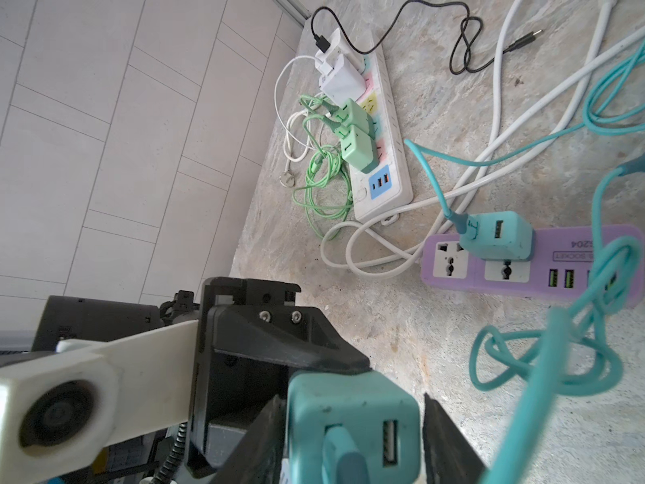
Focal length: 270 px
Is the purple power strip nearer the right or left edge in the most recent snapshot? right
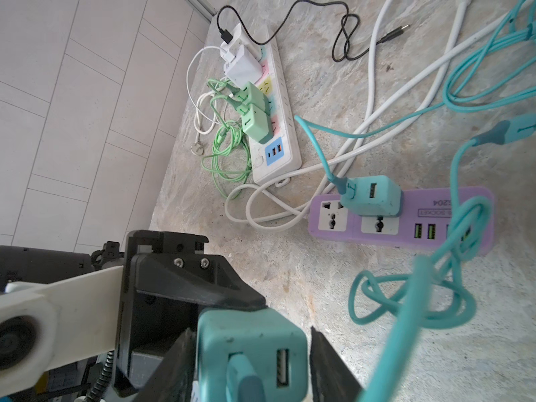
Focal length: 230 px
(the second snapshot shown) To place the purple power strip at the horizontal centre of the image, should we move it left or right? left
